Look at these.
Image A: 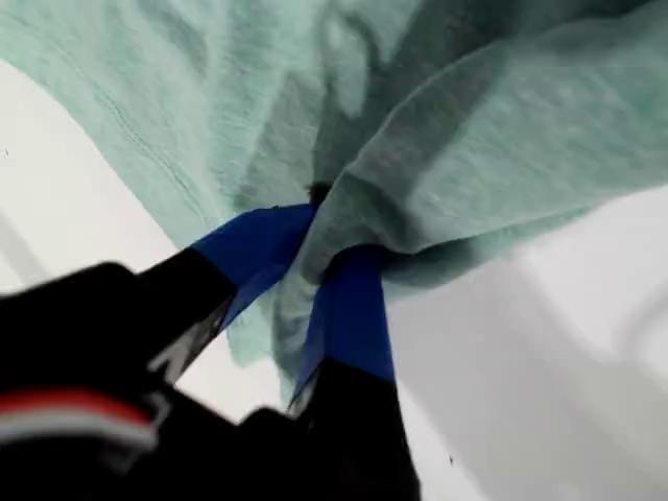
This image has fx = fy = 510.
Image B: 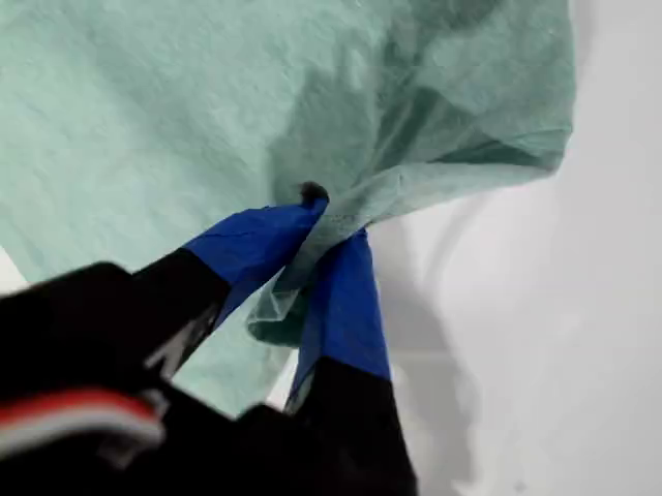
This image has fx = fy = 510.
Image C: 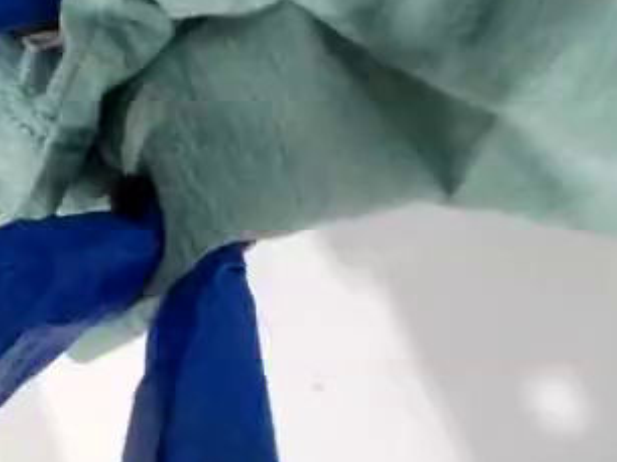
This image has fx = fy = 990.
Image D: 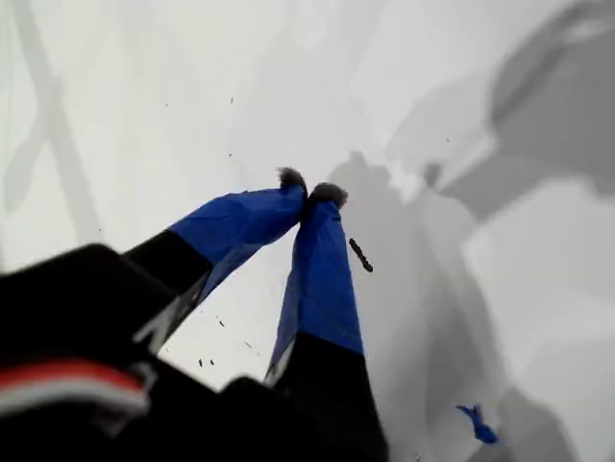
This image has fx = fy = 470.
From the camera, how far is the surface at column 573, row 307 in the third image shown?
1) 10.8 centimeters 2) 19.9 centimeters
2
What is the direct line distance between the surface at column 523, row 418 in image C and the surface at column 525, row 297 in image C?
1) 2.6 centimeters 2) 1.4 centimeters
1
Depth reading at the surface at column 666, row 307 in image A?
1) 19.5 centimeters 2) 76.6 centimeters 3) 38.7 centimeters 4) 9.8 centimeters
4
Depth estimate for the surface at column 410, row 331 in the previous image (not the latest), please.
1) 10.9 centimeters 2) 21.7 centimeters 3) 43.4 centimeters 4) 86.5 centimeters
2
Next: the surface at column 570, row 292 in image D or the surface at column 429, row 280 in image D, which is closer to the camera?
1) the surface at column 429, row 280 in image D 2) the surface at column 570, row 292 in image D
2
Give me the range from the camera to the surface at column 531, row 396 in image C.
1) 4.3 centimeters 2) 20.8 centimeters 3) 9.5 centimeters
2
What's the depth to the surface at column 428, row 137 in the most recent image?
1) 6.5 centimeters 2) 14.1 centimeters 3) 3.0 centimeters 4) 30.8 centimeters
2
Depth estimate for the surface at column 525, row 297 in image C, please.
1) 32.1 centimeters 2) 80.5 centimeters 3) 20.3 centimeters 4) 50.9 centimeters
3
